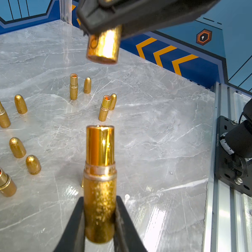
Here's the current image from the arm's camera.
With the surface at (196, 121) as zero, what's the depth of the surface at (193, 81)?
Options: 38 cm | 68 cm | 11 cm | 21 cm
21 cm
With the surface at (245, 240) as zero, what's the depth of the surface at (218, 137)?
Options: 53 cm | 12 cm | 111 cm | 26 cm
12 cm
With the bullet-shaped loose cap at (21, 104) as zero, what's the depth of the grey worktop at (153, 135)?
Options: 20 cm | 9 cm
9 cm
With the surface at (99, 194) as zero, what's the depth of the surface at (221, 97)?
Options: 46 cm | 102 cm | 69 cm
46 cm
